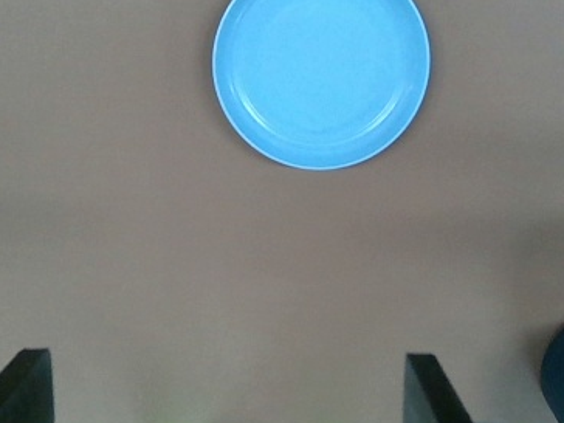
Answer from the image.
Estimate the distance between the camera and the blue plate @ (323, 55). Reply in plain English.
Seen from the camera, the blue plate @ (323, 55) lies at a depth of 0.556 m.
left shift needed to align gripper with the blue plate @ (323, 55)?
Nope.
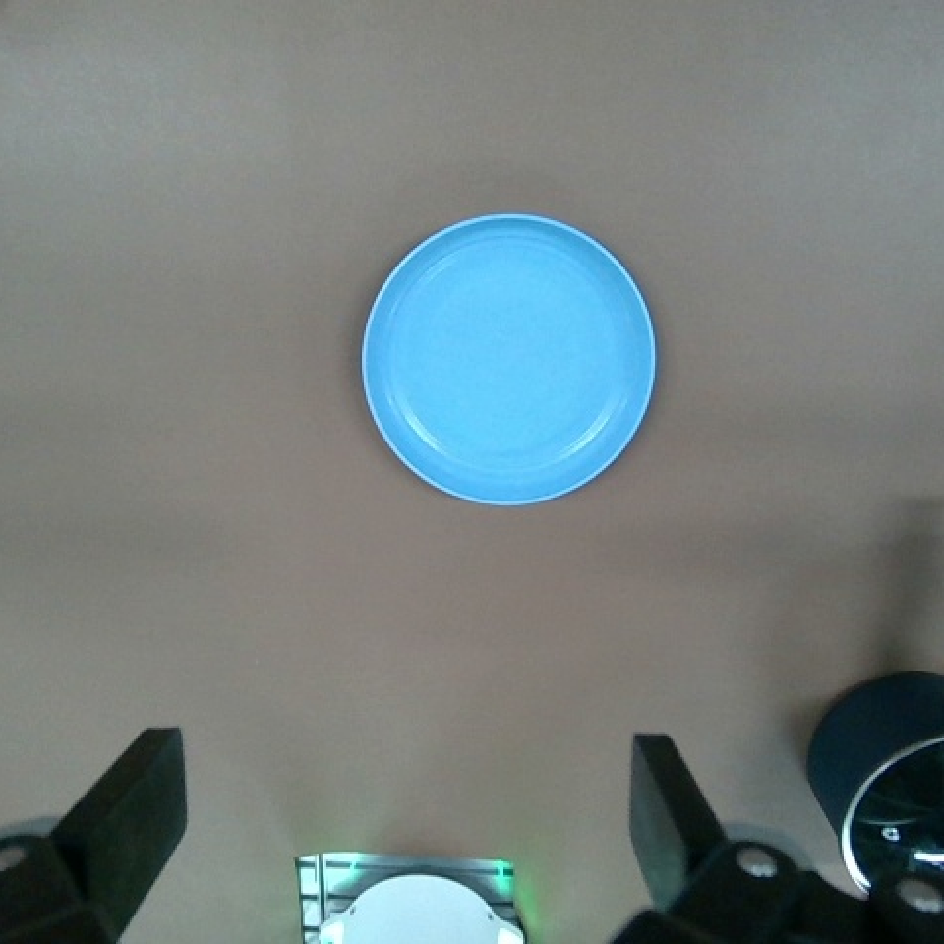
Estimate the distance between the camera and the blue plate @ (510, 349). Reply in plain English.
Seen from the camera, the blue plate @ (510, 349) lies at a depth of 0.523 m.
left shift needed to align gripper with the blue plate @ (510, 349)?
Nope.
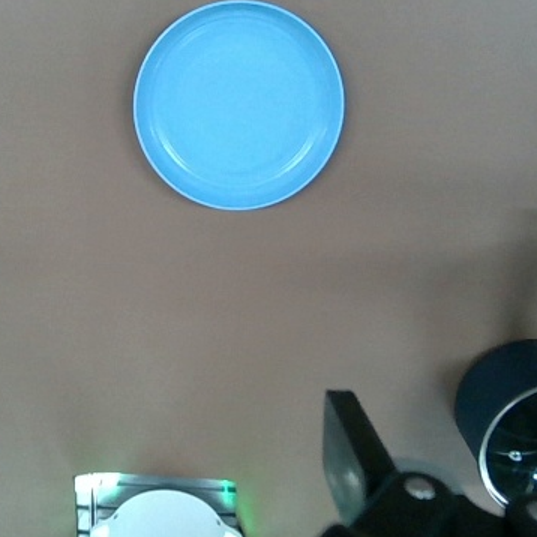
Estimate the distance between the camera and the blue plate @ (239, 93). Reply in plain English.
Seen from the camera, the blue plate @ (239, 93) lies at a depth of 0.554 m.
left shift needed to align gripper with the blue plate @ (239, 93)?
Nope.
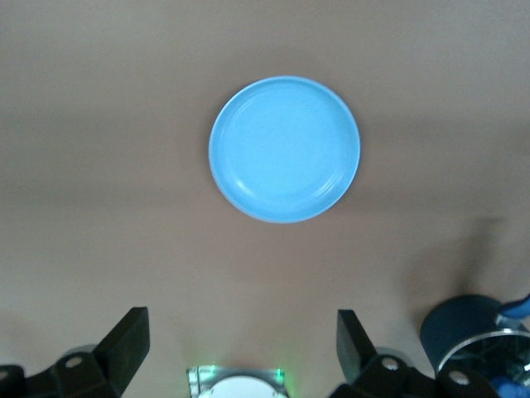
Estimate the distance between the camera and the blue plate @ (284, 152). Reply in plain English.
Seen from the camera, the blue plate @ (284, 152) lies at a depth of 0.434 m.
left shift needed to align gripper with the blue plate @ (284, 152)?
Nope.
